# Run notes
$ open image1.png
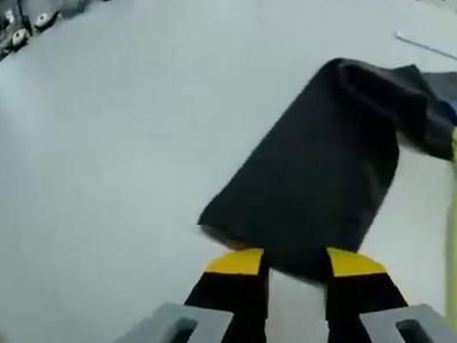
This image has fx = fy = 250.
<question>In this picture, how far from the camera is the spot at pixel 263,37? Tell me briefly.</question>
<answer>Roughly 0.303m.</answer>
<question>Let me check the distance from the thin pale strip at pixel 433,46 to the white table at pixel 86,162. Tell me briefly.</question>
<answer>Around 0.514m.</answer>
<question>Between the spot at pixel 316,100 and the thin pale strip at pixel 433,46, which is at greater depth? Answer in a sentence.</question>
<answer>The thin pale strip at pixel 433,46 is the farther one.</answer>
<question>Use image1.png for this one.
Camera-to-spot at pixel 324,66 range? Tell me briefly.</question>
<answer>About 0.223m.</answer>
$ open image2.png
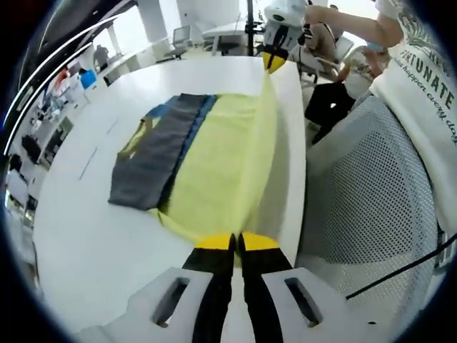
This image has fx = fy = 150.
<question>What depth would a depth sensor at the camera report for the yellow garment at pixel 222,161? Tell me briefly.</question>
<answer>Roughly 0.262m.</answer>
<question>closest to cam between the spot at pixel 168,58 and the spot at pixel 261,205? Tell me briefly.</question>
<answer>The closer one is the spot at pixel 261,205.</answer>
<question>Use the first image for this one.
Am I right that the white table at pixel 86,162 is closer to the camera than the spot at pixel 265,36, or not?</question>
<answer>yes</answer>
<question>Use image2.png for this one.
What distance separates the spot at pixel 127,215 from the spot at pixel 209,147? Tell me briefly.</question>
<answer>Roughly 0.205m.</answer>
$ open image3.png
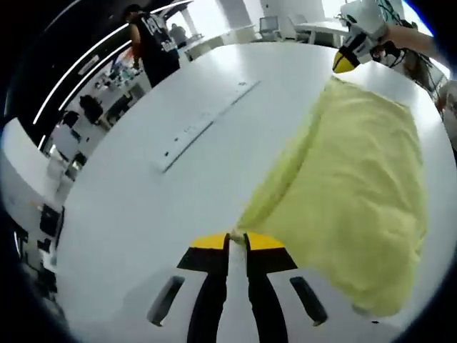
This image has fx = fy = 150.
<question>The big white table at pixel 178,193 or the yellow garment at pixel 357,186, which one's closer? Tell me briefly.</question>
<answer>It's the yellow garment.</answer>
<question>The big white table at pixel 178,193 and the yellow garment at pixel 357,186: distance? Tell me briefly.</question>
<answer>Just about 0.225m.</answer>
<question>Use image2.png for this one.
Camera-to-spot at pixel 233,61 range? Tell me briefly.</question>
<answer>I'd estimate 0.527m.</answer>
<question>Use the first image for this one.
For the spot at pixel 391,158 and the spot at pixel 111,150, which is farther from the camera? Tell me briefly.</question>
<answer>The spot at pixel 111,150 is farther.</answer>
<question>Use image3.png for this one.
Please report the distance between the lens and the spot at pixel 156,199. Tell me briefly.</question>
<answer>Around 0.205m.</answer>
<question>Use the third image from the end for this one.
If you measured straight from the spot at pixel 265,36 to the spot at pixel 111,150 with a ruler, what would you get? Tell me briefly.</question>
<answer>That's roughly 0.250m.</answer>
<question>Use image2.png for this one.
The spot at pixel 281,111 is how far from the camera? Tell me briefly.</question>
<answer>About 0.324m from the camera.</answer>
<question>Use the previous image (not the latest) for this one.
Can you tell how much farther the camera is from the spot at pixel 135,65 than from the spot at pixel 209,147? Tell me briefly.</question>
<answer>1.597m.</answer>
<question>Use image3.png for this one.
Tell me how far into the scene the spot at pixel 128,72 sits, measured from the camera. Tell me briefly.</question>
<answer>Close to 3.354m.</answer>
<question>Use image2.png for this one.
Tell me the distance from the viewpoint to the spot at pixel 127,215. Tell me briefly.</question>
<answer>It's about 0.219m away.</answer>
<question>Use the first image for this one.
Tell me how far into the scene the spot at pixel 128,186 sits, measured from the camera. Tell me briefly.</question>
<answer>About 0.172m.</answer>
